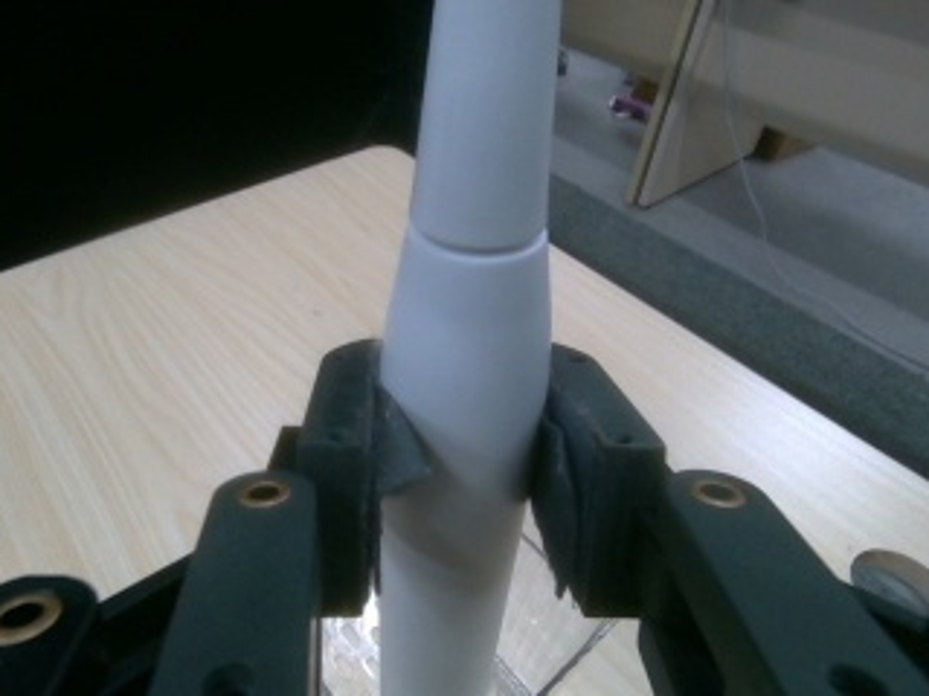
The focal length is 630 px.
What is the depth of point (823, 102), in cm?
131.7
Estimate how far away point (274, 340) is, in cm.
44.3
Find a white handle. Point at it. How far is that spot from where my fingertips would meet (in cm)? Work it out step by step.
Where the fingertips would meet: at (443, 384), depth ≈ 11.2 cm
White handle: at (463, 378), depth ≈ 8.4 cm
Ahead = object depth - fingertip depth = 8.4 - 11.2 = -2.8 cm
Right of the fingertips ≈ 0.0 cm
Down from the fingertips ≈ -0.2 cm
Total distance = √(ahead² + right² + down²) = √((-2.8)² + 0.0² + (-0.2)²) = 2.8 cm
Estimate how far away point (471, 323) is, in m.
0.08
